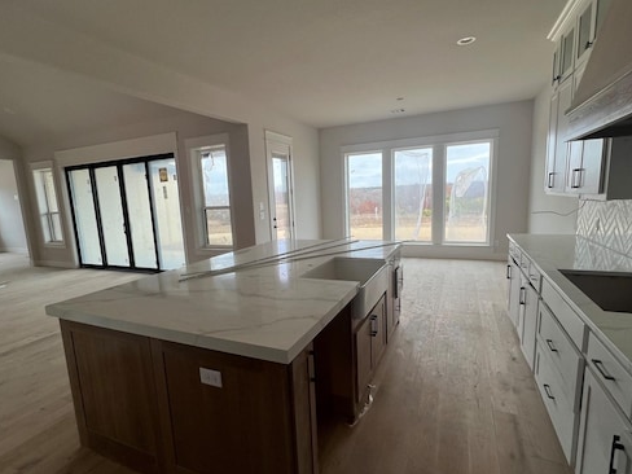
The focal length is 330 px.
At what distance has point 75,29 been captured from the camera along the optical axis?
105 inches

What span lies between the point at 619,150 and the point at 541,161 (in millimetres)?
3369

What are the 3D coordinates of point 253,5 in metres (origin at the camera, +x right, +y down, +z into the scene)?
(-0.47, -1.69, 2.47)

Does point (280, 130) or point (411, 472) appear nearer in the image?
point (411, 472)

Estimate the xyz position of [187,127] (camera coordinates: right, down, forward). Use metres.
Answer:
(-2.08, -1.74, 5.28)

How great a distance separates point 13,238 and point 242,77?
9.55m

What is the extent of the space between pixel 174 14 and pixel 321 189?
4858mm

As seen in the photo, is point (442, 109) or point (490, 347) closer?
point (490, 347)

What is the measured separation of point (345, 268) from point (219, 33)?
2254mm

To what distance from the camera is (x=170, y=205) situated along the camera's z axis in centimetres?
600

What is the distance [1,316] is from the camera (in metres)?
3.91

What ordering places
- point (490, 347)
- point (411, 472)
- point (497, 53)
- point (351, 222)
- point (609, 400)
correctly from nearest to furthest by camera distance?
point (609, 400) → point (411, 472) → point (490, 347) → point (497, 53) → point (351, 222)

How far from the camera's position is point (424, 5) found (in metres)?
2.58

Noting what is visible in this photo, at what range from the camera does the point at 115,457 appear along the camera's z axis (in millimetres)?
1646

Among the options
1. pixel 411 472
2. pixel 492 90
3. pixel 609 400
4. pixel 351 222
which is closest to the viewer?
pixel 609 400

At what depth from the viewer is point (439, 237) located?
640cm

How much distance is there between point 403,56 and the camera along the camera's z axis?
3487 millimetres

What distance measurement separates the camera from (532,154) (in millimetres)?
5510

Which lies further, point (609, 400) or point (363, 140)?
point (363, 140)

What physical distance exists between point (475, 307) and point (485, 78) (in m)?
2.87

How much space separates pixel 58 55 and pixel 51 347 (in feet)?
8.53

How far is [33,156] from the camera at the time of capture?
22.3ft

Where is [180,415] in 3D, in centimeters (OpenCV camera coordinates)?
(-59, 77, 137)
